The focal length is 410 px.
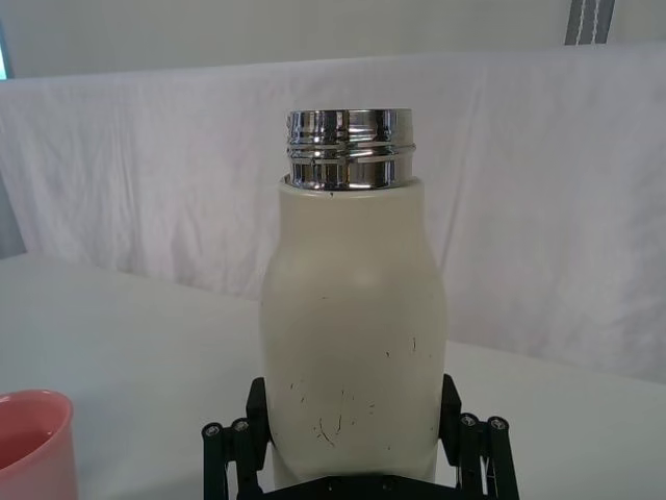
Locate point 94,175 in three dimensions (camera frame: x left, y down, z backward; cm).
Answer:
(42.5, -14.1, -71.1)

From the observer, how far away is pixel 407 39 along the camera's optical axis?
66.9cm

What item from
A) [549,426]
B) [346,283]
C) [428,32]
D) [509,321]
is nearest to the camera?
[346,283]

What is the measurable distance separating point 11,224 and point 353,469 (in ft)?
3.276

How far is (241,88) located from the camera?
0.548m

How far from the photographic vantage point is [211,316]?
1.666ft

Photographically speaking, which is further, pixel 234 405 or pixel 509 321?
pixel 509 321

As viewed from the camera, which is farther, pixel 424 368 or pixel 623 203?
pixel 623 203

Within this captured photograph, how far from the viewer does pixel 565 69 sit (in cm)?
39.3

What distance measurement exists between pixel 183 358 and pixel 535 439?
324mm

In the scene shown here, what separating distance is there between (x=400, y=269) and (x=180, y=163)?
0.583m

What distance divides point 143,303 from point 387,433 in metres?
0.495

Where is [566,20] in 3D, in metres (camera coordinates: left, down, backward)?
(-0.318, -0.328, -0.564)

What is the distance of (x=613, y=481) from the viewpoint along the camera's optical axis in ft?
0.870

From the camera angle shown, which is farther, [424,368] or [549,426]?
[549,426]

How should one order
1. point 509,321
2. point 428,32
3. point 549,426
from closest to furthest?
point 549,426, point 509,321, point 428,32

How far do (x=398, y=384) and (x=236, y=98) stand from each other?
0.521 m

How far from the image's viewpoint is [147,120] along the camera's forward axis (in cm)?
63.0

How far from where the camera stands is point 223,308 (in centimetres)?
52.9

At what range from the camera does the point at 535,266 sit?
0.447 m

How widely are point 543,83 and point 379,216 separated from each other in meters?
0.379

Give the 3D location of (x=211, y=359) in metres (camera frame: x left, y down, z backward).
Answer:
(0.126, 0.104, -0.410)

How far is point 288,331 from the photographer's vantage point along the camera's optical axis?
12.6cm
